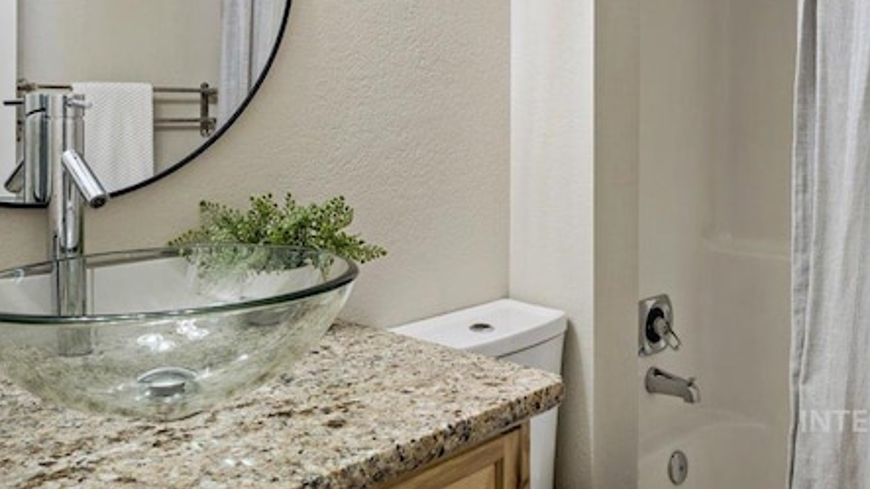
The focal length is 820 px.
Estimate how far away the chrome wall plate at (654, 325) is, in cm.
237.5
